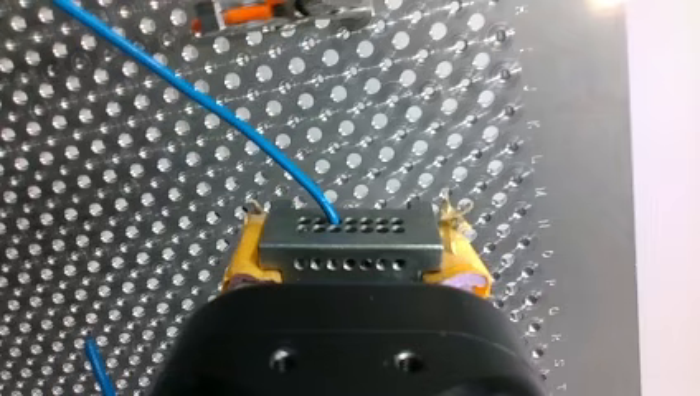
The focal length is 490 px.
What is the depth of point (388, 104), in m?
0.282
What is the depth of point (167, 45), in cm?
28.8
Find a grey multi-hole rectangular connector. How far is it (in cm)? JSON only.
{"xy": [382, 246], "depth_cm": 11.7}
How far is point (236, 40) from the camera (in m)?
0.281
